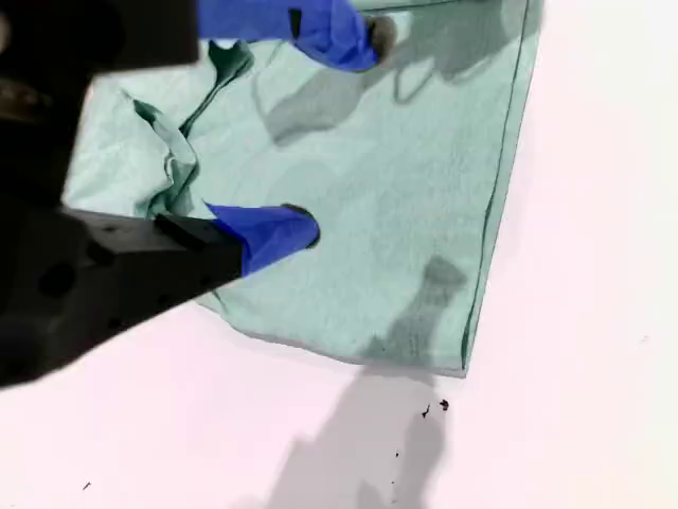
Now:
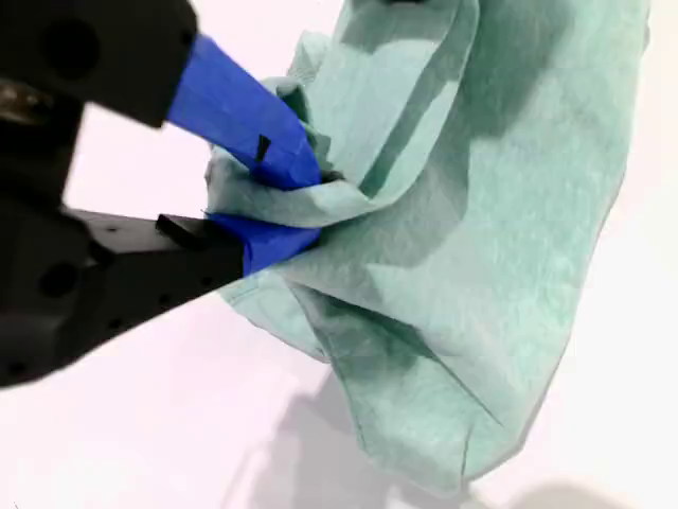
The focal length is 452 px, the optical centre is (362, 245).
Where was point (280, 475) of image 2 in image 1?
[143, 422]
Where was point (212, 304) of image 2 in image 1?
hidden
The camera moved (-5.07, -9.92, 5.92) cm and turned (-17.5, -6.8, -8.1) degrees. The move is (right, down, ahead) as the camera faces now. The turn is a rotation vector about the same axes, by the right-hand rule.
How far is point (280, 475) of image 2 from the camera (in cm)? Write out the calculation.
Same point in image 1: (143, 422)
Lens distortion: too large to triangulate
Estimated depth ≈ 19.5 cm
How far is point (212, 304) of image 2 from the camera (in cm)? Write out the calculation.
Same point in image 1: hidden, so can't triangulate
Estimated depth ≈ 23.6 cm
